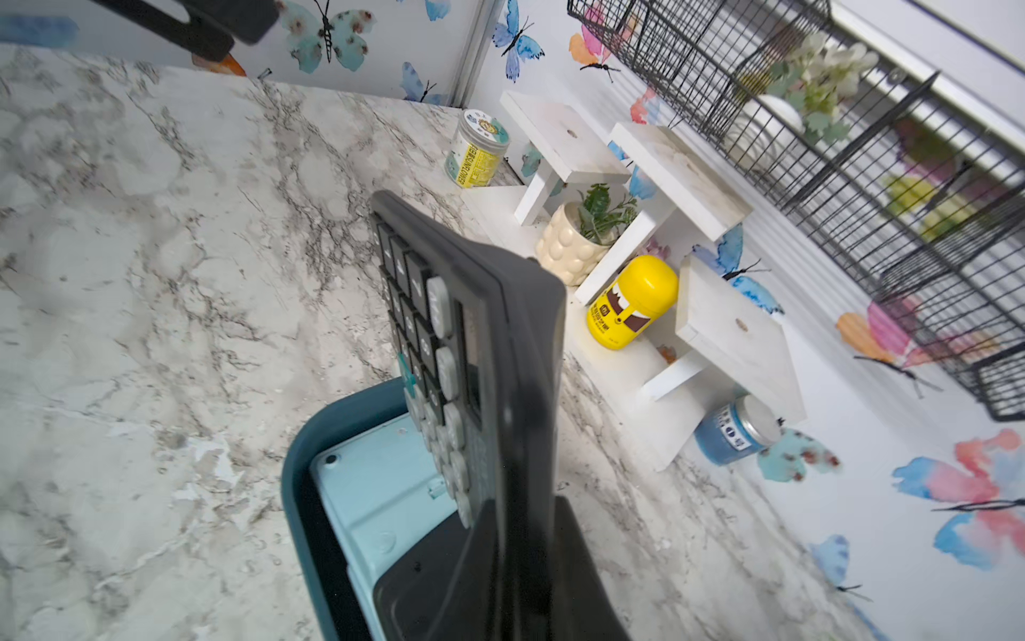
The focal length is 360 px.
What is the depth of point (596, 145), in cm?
51.1
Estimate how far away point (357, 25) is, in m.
0.59
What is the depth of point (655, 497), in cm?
42.2
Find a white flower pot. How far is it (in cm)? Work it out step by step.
Location: (567, 255)
Edge pixels: (548, 224), (596, 264)
Apparent size = √((596 - 548)² + (264 - 224)²) = 62 px
True size ≈ 8.6 cm
Distance from the camera = focal length · true size / apparent size = 360 · 8.6 / 62 = 49.9 cm
